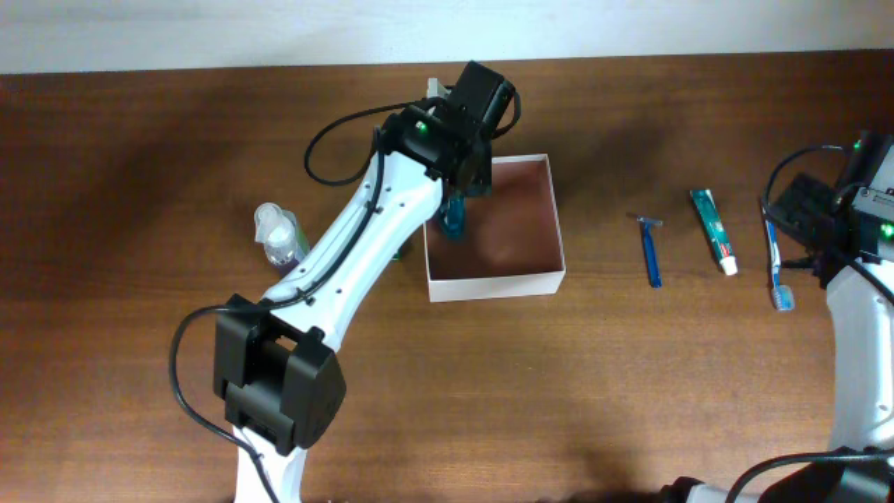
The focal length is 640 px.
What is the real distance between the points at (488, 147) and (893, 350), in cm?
43.5
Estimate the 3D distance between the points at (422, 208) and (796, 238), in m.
0.445
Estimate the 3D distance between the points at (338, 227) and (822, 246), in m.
0.415
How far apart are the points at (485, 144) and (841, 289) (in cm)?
38.5
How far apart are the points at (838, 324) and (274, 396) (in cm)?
46.1
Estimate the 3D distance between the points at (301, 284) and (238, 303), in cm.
4.8
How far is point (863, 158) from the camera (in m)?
0.593
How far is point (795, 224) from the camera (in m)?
0.713
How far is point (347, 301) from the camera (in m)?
0.492
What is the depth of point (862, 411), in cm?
44.1
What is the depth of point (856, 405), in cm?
45.2
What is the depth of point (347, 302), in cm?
49.3
